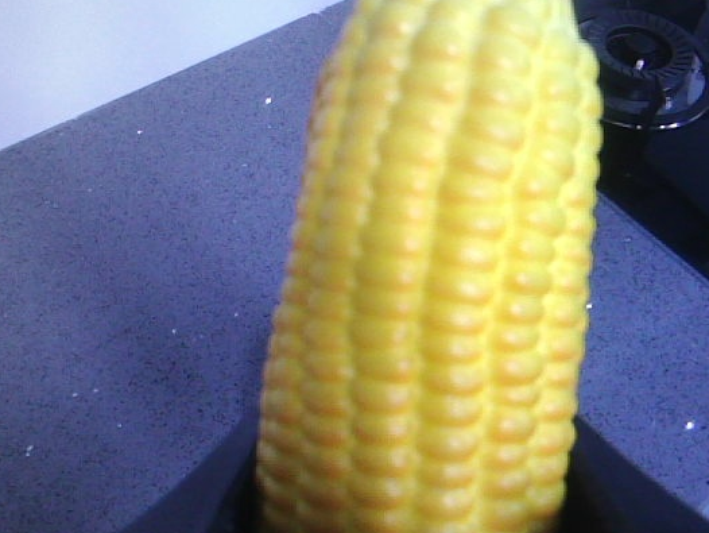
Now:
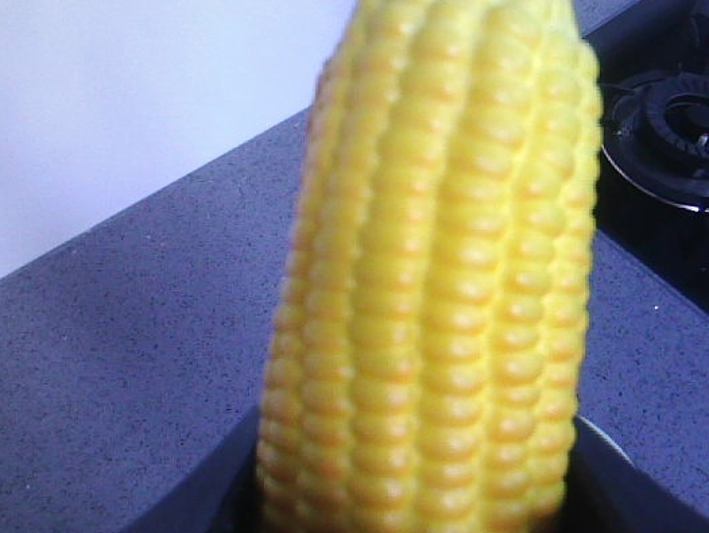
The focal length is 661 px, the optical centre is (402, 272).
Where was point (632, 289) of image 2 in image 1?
hidden
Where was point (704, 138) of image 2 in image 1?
[640, 62]
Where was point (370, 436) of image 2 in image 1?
moved
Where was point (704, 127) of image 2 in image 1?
[641, 53]
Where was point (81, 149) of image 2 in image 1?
[68, 35]
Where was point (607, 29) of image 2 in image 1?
out of view
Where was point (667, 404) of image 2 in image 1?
hidden
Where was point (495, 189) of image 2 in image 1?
moved
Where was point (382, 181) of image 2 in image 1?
moved
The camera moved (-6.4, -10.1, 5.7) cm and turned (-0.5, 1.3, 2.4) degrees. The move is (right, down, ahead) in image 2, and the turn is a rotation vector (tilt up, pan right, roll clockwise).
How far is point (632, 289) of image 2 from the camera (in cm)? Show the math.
In image 1: hidden, so can't triangulate
Depth: about 55.6 cm
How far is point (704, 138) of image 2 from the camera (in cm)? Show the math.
In image 1: (640, 62)
Lens distortion: small
With the camera's turn undone = (640, 62) rotated by (0.5, -1.3, -2.4) degrees = (615, 48)
Parallax in y = 48 - 138 = -90 px
Pixels from centre = 48 - 272 = -224 px
Depth = (focal length * move down - pixels from centre * move ahead) / parallax = (661 * (-10.1) - (-224) * 5.7) / (-90) = (-6676.1 - (-1276.8)) / (-90) = -5399.3 / (-90) = 60.0 cm
